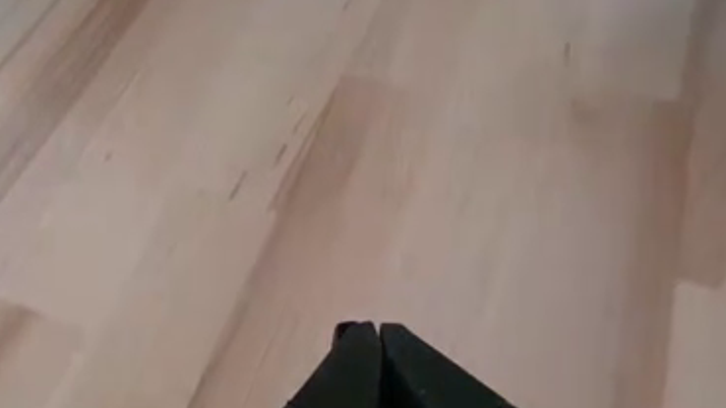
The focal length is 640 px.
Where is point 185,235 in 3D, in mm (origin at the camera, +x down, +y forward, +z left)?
(12, 238, 67)

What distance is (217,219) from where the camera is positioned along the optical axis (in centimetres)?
24.1

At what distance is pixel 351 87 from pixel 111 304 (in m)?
0.132

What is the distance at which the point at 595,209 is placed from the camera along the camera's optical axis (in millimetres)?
236

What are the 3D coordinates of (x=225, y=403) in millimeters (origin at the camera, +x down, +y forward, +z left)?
(64, 201, 45)

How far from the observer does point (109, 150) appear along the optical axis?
0.264 m

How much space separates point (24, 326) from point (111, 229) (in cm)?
4.7

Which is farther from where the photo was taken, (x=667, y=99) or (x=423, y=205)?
(x=667, y=99)

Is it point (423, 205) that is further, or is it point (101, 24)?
point (101, 24)

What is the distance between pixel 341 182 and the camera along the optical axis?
0.814ft

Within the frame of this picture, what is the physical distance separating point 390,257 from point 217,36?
143 mm

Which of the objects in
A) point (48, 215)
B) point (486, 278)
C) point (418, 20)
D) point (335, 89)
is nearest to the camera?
point (486, 278)

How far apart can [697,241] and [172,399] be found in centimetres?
18.7

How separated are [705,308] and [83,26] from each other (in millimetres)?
293

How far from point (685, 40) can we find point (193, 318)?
232mm

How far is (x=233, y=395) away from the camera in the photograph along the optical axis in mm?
202

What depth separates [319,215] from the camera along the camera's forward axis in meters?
0.240

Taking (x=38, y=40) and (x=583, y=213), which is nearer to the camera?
(x=583, y=213)

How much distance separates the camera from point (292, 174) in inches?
9.89

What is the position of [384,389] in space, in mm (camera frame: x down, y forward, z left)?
(24, 82, -3)

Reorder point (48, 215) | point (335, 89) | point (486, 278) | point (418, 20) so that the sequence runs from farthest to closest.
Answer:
point (418, 20) → point (335, 89) → point (48, 215) → point (486, 278)

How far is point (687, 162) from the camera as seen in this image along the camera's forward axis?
246 mm

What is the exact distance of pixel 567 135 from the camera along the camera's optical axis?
0.839ft
